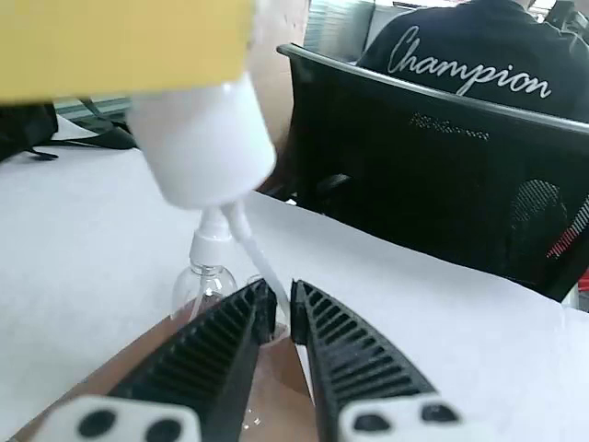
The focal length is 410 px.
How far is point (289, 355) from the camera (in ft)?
0.993

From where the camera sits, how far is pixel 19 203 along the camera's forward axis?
1.516 ft

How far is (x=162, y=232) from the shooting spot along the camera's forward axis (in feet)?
1.494

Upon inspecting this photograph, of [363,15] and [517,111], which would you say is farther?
[363,15]

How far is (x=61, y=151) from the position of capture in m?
0.592

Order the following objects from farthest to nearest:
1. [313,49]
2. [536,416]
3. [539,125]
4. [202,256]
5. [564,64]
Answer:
[313,49]
[564,64]
[539,125]
[536,416]
[202,256]

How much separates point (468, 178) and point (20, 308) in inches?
18.78

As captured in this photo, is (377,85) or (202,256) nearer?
(202,256)

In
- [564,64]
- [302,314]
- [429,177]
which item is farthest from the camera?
[564,64]

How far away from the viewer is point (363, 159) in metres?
0.583

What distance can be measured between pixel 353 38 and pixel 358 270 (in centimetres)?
166.7

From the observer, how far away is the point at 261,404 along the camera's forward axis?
0.289m

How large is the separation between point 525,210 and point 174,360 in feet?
1.721

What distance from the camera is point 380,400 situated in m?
0.079

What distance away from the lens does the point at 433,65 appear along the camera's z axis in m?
0.822

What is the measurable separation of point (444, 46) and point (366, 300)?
624 millimetres

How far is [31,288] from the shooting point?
353 mm

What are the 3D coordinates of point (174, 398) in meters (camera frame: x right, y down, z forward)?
(-0.024, 0.034, 0.079)

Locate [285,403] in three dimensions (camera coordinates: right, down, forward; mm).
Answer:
(-12, 128, 293)

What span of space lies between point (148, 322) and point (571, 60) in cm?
84.2

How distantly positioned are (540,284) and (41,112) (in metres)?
0.743

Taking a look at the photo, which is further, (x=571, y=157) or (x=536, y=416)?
(x=571, y=157)

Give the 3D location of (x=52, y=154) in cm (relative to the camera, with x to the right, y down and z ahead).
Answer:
(-34.7, -9.3, 57.8)
